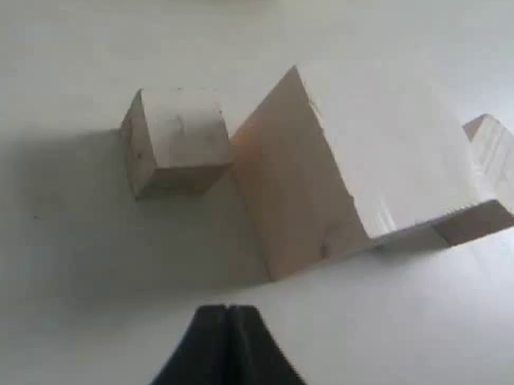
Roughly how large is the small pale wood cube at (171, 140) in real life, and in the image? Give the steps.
Actual span ≈ 5.1 cm
Edges: (125, 144), (229, 137)
Apparent span = √((229 - 125)² + (144 - 137)²) = 104 px
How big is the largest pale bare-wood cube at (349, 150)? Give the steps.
Actual span ≈ 10.6 cm
Edges: (241, 191), (450, 113)
Apparent span = √((450 - 241)² + (191 - 113)²) = 223 px
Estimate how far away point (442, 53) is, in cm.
38.4
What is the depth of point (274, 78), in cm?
31.5
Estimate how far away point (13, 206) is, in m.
0.230
